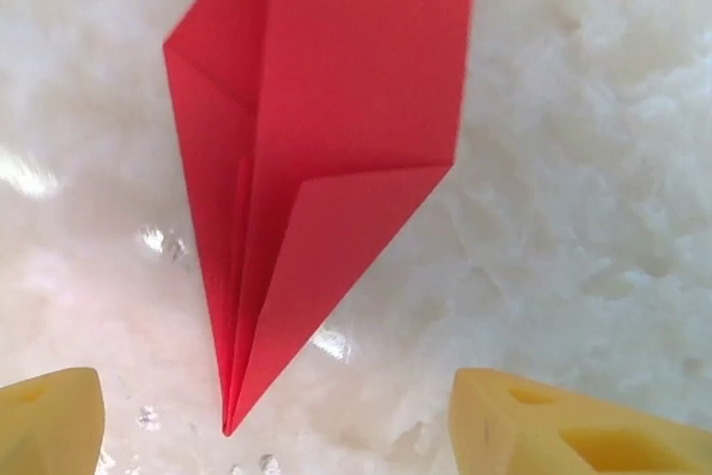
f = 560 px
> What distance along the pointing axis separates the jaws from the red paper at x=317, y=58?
0.127 m
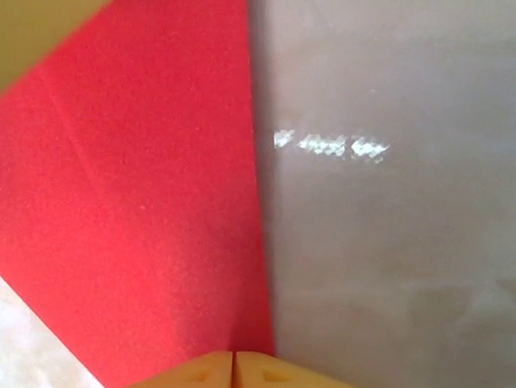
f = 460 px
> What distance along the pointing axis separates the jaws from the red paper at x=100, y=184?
0.019 m
